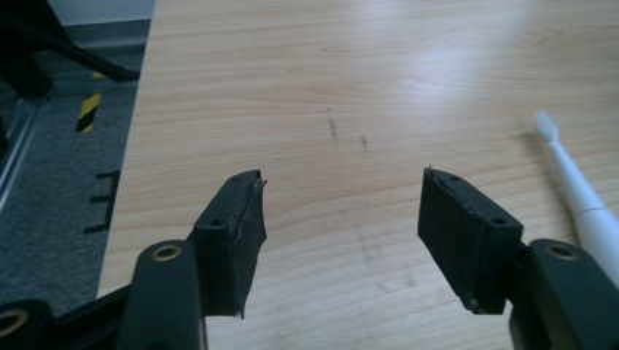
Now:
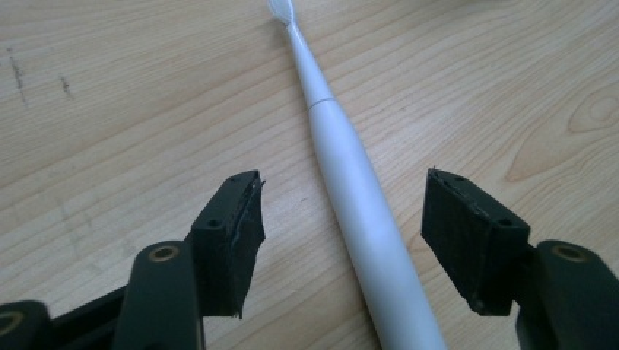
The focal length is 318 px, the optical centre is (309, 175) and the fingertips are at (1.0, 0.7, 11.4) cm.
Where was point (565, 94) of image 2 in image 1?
out of view
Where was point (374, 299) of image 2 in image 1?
out of view
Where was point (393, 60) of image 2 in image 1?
out of view
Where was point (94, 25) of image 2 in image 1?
[385, 107]
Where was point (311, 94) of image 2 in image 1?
[583, 200]
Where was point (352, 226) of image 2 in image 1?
out of view
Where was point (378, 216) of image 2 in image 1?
out of view
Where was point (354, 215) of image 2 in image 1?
out of view
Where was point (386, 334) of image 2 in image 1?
out of view
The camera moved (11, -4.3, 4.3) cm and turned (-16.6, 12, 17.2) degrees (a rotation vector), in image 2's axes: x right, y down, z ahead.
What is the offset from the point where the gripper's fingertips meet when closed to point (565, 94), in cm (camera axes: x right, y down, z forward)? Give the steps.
Match in image 1: out of view, so can't triangulate
Estimated depth: about 19.4 cm
Right of the camera: about 15.8 cm
Down from the camera: about -5.0 cm
Offset = (right, down, depth) - fingertips = (15.8, -5.0, 19.4) - (1.0, 0.7, 11.4) = (14.8, -5.7, 8.0) cm
Between the fingers? no
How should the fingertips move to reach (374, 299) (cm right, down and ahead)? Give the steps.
Match in image 1: out of view, so can't triangulate
Estimated depth: about 13.5 cm
Right of the camera = (x - centre x) * depth / focal length = (374 - 309) * 13.5 / 318 = 2.8 cm
Down from the camera = (y - centre y) * depth / focal length = (299 - 175) * 13.5 / 318 = 5.3 cm
Offset = (right, down, depth) - fingertips = (2.8, 5.3, 13.5) - (1.0, 0.7, 11.4) = (1.8, 4.6, 2.1) cm
Between the fingers? no
